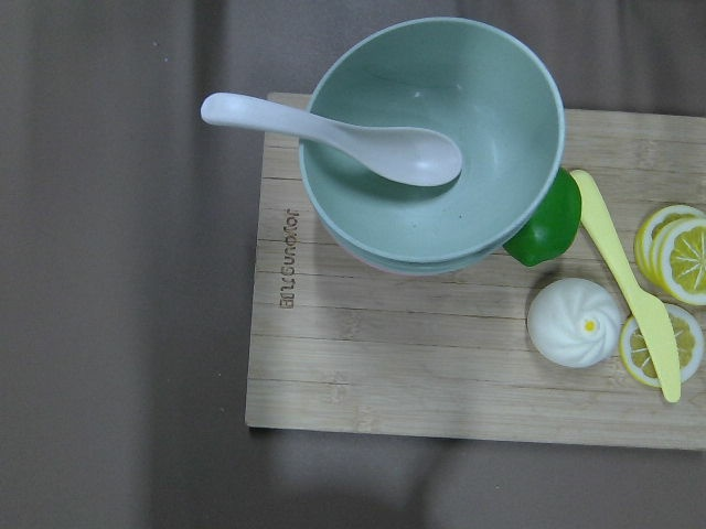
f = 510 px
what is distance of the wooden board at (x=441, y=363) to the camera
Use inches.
14.2in from the camera.
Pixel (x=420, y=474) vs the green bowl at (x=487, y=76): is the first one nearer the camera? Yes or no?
No
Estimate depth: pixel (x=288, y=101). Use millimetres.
Estimated at 370mm.
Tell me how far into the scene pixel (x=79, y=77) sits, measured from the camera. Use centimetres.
Depth: 38.2cm.
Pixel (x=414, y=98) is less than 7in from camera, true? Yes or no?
No
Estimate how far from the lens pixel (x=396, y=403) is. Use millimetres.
360mm from the camera.
